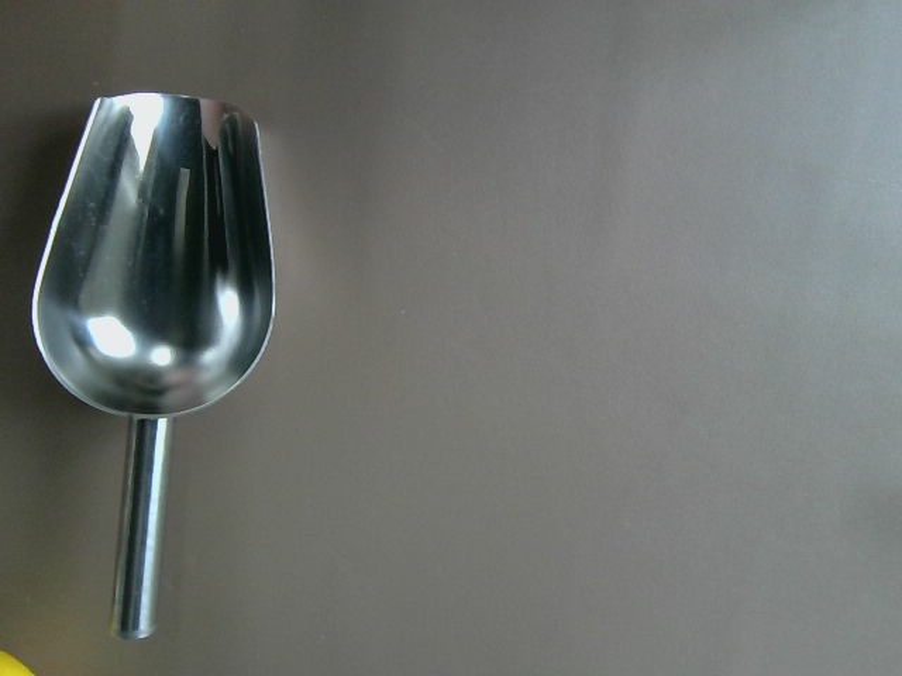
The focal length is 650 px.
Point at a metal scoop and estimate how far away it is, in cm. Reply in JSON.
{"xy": [151, 310], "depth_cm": 29.6}
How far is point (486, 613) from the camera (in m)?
0.359
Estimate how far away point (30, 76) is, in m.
0.296
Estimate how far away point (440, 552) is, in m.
0.351
